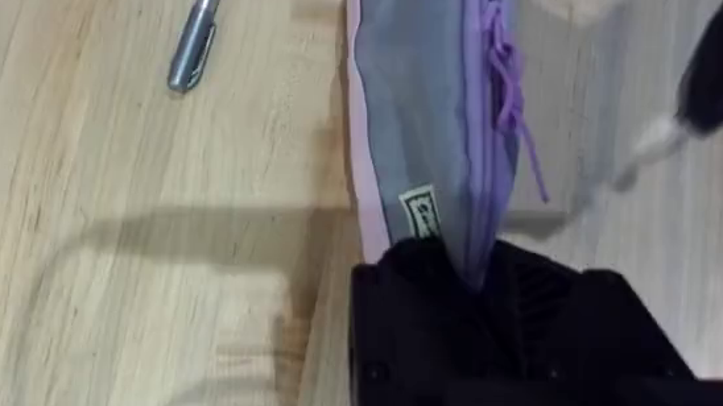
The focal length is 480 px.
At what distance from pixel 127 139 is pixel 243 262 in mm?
89

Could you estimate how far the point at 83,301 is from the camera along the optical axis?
0.23 meters

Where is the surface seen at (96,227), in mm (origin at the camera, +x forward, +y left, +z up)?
(240, 135, -12)

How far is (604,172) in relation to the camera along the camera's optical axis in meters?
0.29

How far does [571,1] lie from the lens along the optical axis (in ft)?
1.00

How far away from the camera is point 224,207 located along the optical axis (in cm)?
25.2

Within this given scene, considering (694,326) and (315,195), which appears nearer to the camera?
(315,195)

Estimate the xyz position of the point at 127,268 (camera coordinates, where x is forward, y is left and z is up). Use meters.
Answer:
(0.240, 0.120, -0.033)

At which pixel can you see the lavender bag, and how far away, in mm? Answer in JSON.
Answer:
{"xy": [418, 114], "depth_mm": 194}

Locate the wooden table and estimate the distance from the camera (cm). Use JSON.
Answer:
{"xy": [83, 232], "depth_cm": 23.8}

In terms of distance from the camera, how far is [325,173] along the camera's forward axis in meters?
0.26

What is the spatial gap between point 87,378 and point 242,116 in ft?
0.51

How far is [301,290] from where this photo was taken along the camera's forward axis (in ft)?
0.83

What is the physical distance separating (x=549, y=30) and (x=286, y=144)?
0.18 meters

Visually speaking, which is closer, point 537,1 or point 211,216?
point 211,216

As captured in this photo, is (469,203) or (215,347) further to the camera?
(215,347)

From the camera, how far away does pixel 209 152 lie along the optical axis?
0.835 feet

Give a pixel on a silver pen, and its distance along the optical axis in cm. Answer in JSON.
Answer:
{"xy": [193, 41], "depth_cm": 25.2}

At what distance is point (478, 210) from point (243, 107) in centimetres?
14.7

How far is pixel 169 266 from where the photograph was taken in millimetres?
244
